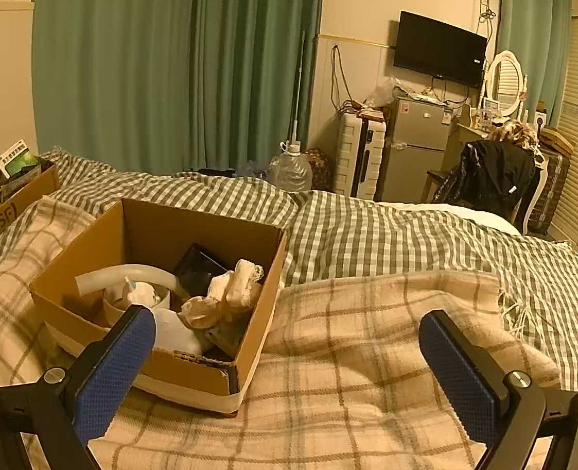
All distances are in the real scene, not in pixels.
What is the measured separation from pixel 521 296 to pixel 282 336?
0.373 m

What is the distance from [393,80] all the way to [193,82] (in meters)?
1.452

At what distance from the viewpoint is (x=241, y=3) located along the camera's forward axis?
6.121 ft

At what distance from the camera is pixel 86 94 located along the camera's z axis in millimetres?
995

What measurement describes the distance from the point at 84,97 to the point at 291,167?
3.787 ft

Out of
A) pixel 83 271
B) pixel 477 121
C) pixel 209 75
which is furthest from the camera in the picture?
pixel 209 75

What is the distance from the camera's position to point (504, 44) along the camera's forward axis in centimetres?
173.4

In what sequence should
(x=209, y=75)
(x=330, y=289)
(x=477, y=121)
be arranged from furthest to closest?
(x=209, y=75) → (x=477, y=121) → (x=330, y=289)

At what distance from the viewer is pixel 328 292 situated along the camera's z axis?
0.383 metres

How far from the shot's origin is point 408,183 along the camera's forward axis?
2004 mm

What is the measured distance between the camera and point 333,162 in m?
2.180

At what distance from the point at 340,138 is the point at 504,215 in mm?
1129

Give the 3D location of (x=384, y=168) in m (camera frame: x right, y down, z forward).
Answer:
(0.636, -0.434, 2.011)

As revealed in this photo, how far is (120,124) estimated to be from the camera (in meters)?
1.310

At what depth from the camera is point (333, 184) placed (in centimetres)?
214.8

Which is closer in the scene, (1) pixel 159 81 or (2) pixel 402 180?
(1) pixel 159 81

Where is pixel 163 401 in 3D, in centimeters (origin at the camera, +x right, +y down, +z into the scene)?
(-12.1, 16.2, 26.1)

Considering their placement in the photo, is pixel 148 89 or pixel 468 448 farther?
pixel 148 89

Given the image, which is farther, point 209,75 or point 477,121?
point 209,75

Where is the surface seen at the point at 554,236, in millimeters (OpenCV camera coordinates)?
(2221, 54, 1978)

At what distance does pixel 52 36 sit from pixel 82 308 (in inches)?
39.59

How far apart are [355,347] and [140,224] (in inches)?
11.69

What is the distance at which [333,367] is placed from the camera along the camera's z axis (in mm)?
302
